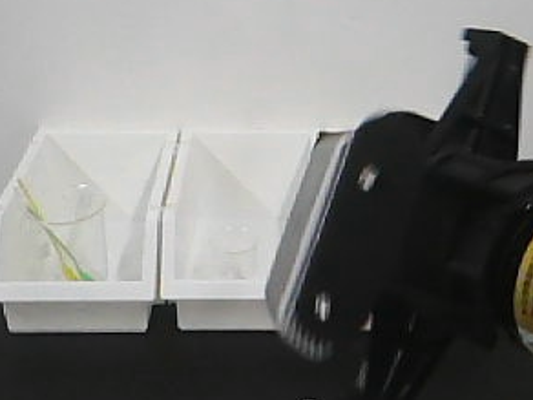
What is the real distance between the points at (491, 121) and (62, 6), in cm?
66.3
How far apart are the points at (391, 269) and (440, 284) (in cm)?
2.8
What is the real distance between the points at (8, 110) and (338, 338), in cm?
77.4
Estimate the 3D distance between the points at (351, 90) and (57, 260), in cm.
35.6
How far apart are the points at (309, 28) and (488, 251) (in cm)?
67.0
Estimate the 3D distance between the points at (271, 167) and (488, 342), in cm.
70.0
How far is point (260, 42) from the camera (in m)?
0.954
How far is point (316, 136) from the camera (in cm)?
98.5
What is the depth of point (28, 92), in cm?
97.0
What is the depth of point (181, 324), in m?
0.838
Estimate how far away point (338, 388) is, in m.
0.286
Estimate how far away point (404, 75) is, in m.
0.964
